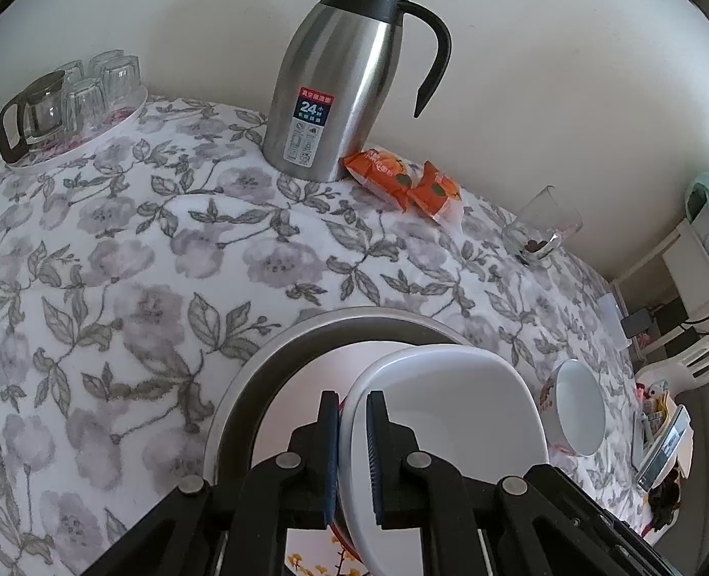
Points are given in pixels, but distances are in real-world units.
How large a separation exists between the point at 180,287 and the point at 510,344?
353 mm

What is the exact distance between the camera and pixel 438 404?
151mm

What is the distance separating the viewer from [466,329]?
1.052ft

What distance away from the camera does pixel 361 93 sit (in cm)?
28.4

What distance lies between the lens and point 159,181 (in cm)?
29.2

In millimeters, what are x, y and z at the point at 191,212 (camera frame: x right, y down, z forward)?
(-165, -80, 283)

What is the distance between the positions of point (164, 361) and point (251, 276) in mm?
107

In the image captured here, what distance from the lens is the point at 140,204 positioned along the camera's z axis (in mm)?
268

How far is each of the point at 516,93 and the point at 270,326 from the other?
0.486 m

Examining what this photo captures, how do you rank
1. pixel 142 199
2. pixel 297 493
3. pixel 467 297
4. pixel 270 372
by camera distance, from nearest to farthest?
pixel 297 493 < pixel 270 372 < pixel 142 199 < pixel 467 297

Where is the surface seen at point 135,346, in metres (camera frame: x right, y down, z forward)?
(-0.172, 0.041, 0.199)

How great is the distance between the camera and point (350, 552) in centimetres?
14.0

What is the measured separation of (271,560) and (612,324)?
670mm

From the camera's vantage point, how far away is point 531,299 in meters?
0.393

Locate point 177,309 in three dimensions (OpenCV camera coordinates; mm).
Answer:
(-145, 14, 228)

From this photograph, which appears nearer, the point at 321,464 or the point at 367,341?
the point at 321,464

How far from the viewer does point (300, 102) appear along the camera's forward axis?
0.283 meters

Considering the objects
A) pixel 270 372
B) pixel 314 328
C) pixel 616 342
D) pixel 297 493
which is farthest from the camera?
pixel 616 342

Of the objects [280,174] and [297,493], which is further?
[280,174]

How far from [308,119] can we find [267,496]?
0.333m

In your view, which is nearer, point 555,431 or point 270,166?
point 555,431

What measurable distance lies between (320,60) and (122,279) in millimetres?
278

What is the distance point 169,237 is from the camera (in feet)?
0.850
